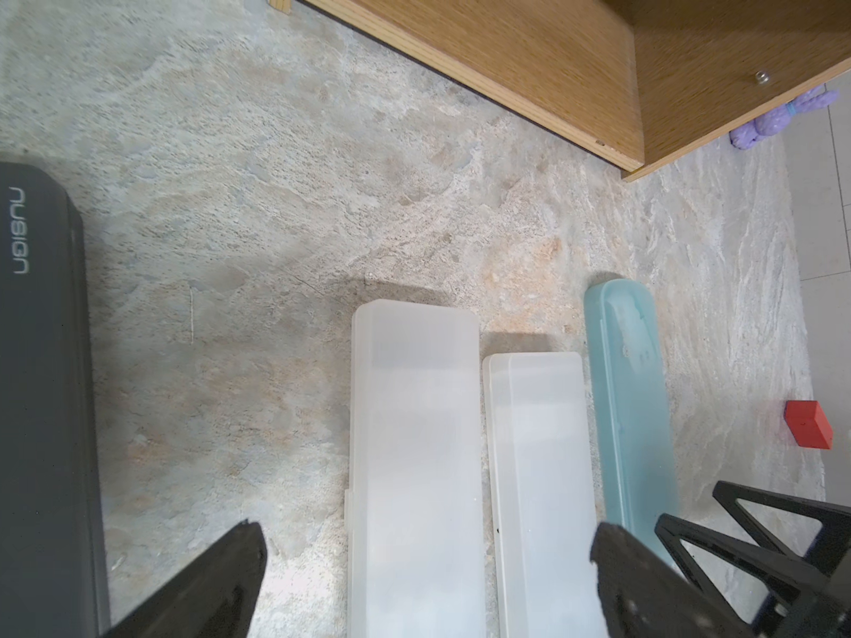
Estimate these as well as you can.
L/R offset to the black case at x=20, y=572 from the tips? Left by 4.9 in.
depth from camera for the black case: Approx. 4.2 in.
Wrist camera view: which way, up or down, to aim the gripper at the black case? Down.
